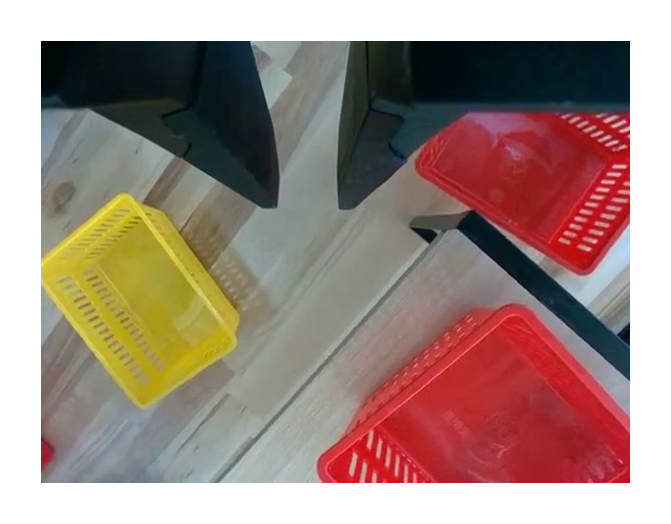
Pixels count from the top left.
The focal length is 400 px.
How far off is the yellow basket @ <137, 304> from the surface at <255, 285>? 122 millimeters
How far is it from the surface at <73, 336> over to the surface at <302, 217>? 270 millimeters
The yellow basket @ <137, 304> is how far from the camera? 391 millimeters
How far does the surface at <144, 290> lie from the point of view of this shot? 388 millimeters
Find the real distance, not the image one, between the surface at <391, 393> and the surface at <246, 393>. 249 millimeters
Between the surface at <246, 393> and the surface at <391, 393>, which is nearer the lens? the surface at <391, 393>
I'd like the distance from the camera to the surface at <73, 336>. 406 millimeters
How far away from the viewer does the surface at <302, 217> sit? 361 millimeters
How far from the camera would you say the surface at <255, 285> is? 377 millimeters
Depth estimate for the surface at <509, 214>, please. 339 millimeters
